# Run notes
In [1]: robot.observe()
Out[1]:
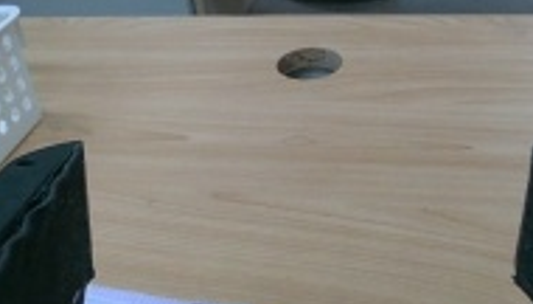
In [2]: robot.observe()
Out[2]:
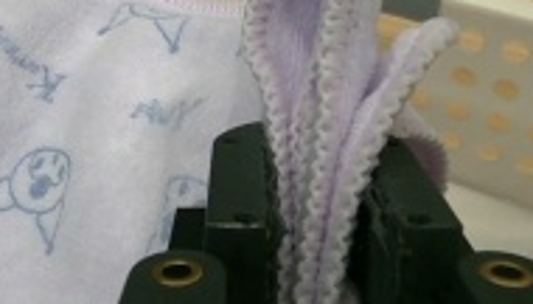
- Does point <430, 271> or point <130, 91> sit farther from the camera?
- point <130, 91>
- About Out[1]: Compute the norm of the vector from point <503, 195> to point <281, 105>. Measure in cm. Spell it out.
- sixteen centimetres
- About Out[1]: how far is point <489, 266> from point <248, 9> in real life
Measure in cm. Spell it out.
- one hundred seventy-seven centimetres
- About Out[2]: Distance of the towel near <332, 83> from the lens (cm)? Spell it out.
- nine centimetres
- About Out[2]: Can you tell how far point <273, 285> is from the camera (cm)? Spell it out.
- eight centimetres
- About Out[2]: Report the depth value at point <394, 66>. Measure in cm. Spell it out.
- ten centimetres
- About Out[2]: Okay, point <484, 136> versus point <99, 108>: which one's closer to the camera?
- point <99, 108>
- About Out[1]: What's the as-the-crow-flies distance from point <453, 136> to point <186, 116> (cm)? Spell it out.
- eighteen centimetres
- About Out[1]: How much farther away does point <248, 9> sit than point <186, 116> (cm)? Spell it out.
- one hundred fifty-five centimetres
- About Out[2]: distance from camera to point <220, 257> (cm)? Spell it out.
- eight centimetres
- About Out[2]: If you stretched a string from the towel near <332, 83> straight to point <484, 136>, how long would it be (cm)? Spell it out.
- fifteen centimetres
